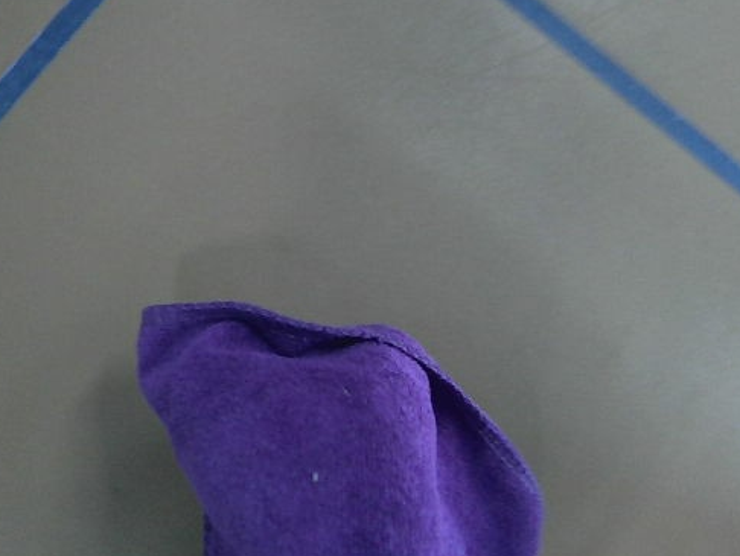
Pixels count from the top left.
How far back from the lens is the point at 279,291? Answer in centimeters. about 26.8 centimeters
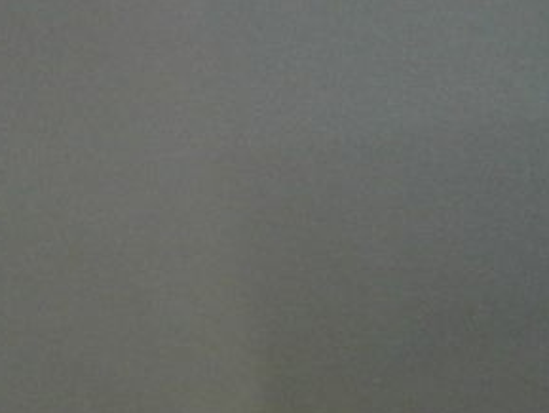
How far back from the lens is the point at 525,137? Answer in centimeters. about 27.4 centimeters
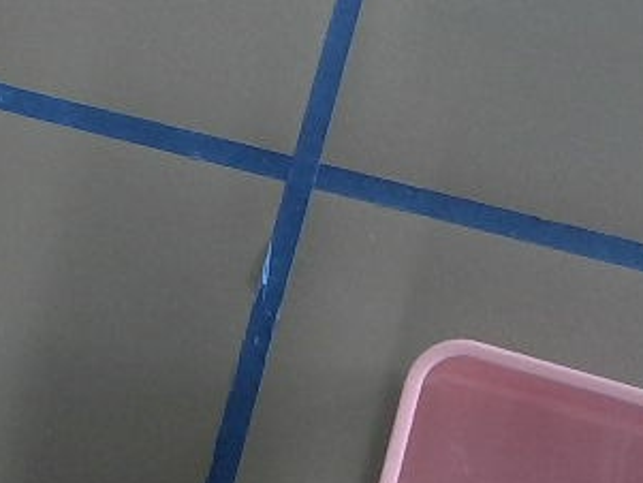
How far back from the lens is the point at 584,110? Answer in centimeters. about 37.3 centimeters
